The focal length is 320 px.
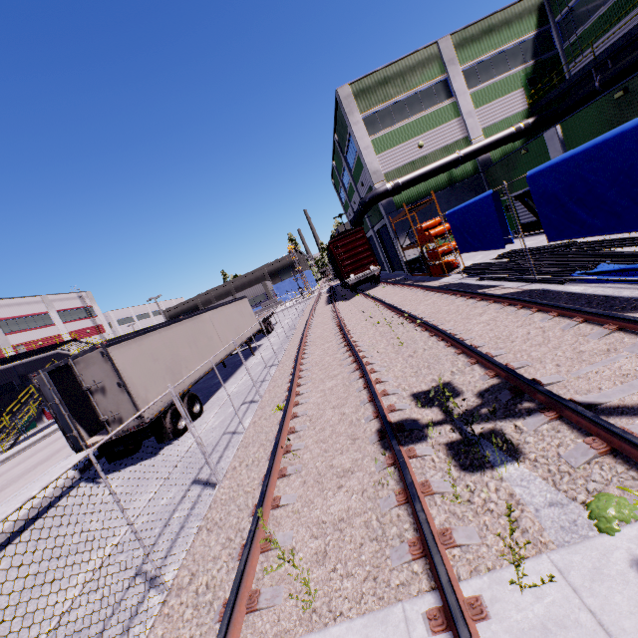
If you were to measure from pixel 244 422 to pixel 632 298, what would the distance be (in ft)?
30.7

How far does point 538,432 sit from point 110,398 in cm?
1090

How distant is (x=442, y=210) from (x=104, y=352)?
80.9 ft

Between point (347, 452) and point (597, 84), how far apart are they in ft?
90.0

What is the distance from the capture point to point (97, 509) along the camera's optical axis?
8312mm

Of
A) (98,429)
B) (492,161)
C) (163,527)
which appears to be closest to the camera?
(163,527)

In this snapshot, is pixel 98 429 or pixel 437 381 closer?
pixel 437 381

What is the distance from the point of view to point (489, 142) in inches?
917

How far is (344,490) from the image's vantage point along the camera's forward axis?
4359mm

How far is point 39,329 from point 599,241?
53837 millimetres

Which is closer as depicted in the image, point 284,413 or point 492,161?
point 284,413

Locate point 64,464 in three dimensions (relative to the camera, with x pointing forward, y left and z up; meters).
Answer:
(12.63, 10.09, -5.74)

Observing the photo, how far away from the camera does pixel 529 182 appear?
27.5 feet

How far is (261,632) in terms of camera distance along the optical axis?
300cm

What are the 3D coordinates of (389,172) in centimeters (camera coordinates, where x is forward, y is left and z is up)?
(2509, -553, 1149)

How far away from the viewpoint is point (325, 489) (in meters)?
4.54

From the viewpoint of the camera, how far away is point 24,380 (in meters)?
35.8

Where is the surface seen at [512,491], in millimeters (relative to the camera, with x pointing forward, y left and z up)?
(3422, -2080, -1855)

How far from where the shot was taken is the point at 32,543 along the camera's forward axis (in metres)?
8.00

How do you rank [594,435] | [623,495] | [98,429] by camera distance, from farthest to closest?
[98,429] → [594,435] → [623,495]

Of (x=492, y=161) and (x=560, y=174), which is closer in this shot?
(x=560, y=174)

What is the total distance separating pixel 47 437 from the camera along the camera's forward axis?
24172 mm

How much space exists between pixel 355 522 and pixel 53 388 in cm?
984
